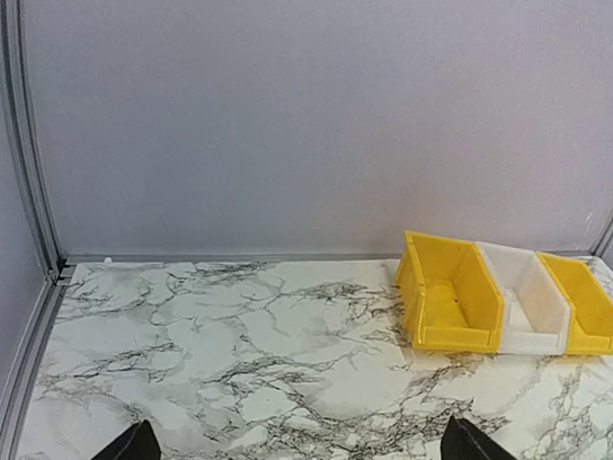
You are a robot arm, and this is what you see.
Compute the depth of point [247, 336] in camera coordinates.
44.5 centimetres
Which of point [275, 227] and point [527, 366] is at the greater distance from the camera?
Point [275, 227]
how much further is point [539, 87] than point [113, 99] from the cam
9.6 centimetres
